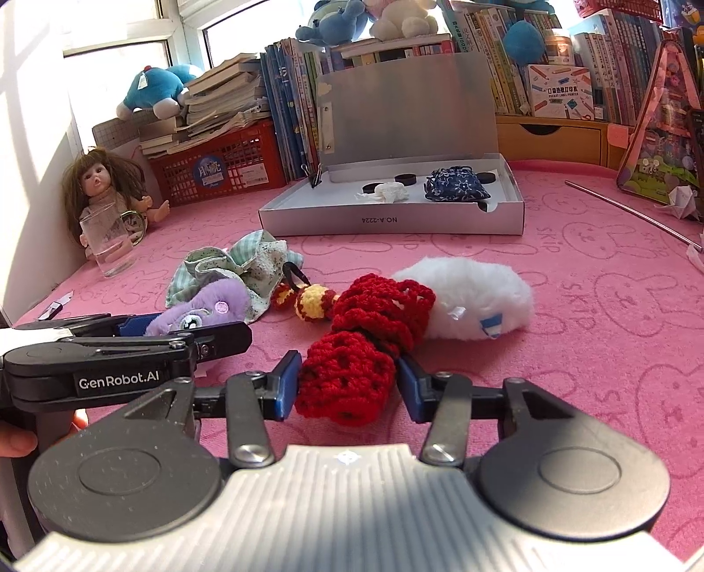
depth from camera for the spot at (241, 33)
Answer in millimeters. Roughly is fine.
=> 696 millimeters
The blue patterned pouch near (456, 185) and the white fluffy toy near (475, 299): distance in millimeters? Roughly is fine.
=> 251 millimeters
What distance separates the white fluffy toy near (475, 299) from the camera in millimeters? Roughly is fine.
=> 162 millimeters
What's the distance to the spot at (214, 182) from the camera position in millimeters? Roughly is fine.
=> 680 millimeters
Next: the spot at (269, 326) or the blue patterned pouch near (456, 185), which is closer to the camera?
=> the spot at (269, 326)
